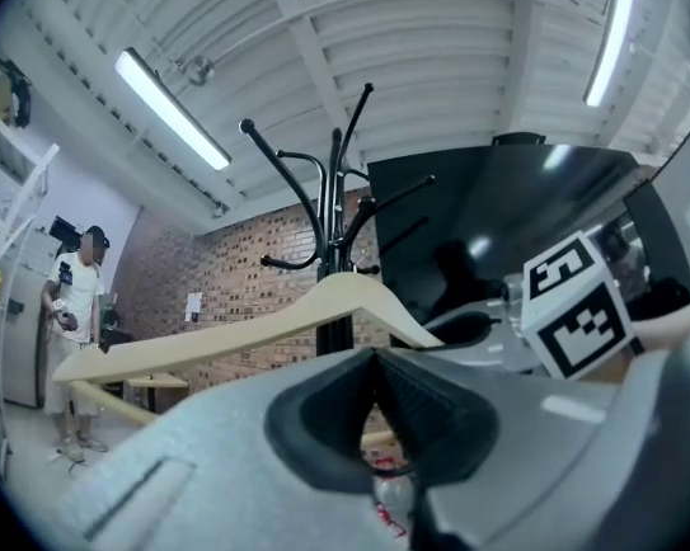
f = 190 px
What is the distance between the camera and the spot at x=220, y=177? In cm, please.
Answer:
I'd estimate 169.2 cm.
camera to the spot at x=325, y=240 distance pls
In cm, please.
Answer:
I'd estimate 28.6 cm.
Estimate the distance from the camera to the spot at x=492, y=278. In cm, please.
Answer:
29.2 cm.
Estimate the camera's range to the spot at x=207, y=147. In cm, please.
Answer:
Looks like 101.7 cm.
